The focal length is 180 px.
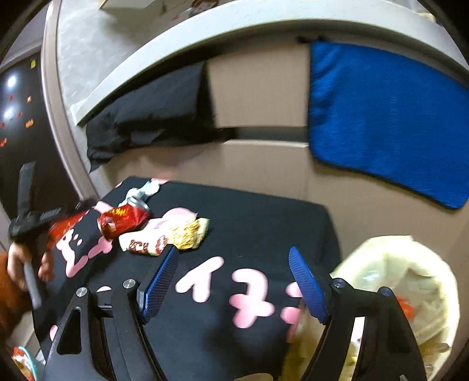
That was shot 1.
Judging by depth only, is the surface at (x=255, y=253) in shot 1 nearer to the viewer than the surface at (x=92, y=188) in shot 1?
Yep.
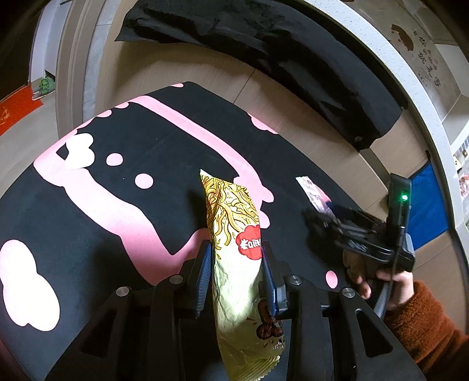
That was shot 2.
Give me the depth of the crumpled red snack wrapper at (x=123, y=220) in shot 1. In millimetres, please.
288 millimetres.
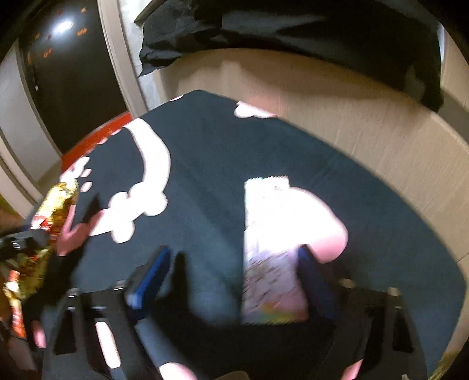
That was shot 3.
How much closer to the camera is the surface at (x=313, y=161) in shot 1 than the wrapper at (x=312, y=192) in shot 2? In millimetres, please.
42 millimetres.
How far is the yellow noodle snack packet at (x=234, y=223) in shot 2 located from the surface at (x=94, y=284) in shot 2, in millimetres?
117 millimetres.
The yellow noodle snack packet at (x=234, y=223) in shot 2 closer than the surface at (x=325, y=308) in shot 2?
Nope.
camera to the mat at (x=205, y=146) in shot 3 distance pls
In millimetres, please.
203 millimetres.
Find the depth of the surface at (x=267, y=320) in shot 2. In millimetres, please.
76 millimetres.
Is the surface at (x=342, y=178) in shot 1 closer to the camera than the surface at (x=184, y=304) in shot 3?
Nope.
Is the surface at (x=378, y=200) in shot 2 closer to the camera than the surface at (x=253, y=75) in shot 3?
Nope.
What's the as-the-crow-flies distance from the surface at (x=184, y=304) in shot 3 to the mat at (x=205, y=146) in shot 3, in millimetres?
165 millimetres.
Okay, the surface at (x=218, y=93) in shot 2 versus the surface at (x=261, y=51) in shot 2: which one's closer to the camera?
The surface at (x=261, y=51) in shot 2.
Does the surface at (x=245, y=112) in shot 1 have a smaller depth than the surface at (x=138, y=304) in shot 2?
Nope.
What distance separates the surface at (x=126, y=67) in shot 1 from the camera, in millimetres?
273 millimetres.
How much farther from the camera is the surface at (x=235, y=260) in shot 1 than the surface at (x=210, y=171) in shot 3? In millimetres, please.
50 millimetres.
